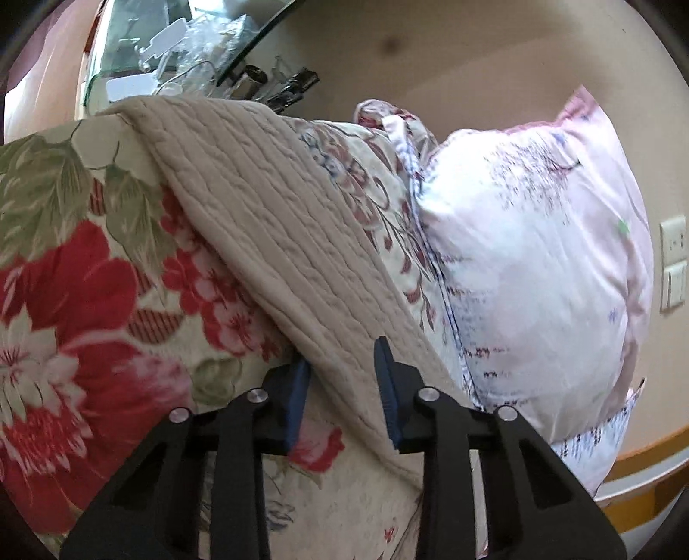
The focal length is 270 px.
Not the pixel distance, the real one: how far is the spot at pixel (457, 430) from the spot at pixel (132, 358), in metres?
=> 0.100 m
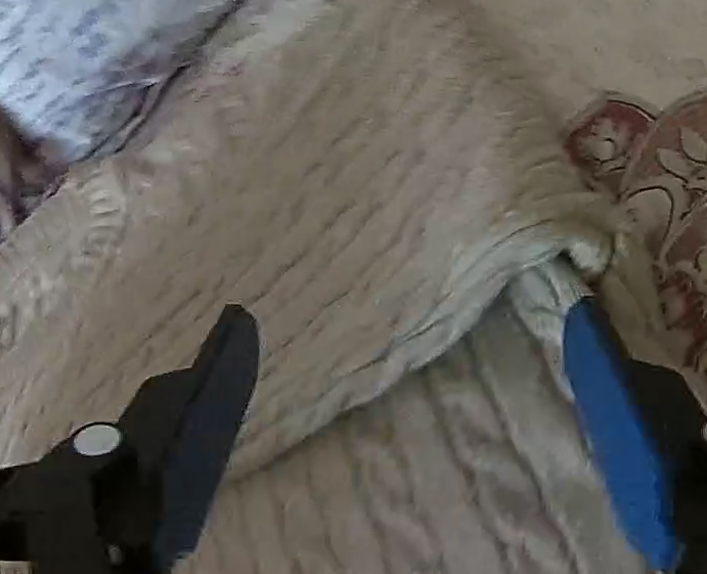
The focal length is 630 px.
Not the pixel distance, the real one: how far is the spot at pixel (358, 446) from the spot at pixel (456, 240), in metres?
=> 0.055 m
